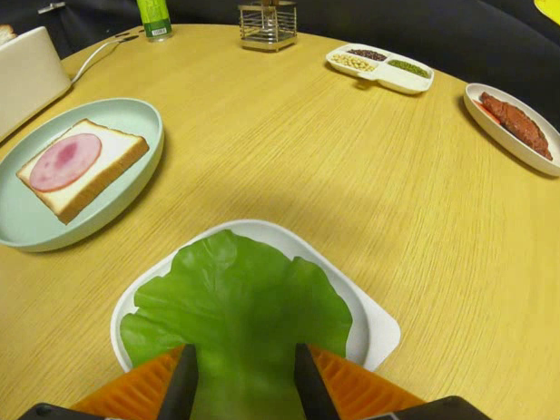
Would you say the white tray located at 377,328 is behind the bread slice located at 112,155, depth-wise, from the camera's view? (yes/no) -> No
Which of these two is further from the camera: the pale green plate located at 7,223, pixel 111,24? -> Pixel 111,24
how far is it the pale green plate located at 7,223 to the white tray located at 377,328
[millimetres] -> 321 millimetres
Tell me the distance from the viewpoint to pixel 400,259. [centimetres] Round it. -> 20 centimetres
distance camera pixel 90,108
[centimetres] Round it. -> 27 centimetres
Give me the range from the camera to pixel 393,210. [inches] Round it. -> 9 inches
